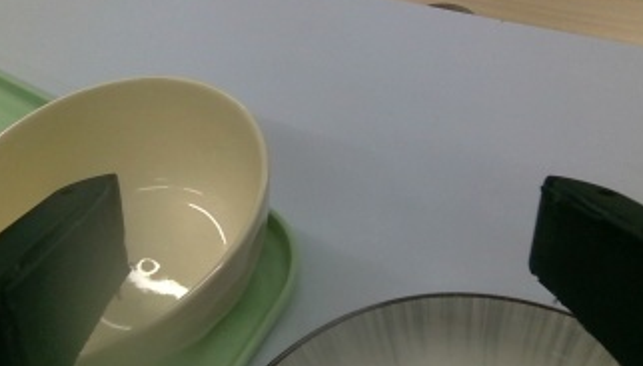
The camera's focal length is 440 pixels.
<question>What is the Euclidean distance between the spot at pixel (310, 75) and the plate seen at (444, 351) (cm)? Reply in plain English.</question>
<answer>The segment joining the spot at pixel (310, 75) and the plate seen at (444, 351) has a length of 18.4 cm.</answer>
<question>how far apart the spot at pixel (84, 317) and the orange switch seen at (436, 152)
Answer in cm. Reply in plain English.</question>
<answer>I don't see any orange switch in this image.</answer>
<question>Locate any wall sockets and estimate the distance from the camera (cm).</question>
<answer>I don't see any wall sockets in this image.</answer>
